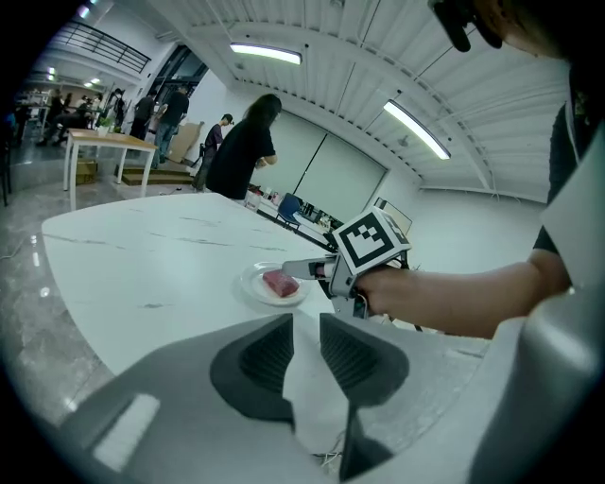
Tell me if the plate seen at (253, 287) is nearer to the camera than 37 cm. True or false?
True.
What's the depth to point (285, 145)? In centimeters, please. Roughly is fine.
Roughly 323 cm.
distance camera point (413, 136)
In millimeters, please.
Roughly 1916 mm.
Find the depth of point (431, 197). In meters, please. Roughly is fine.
Roughly 2.75 m.
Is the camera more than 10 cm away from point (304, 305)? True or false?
True.
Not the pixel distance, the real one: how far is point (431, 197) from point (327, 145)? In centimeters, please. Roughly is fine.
Roughly 292 cm.
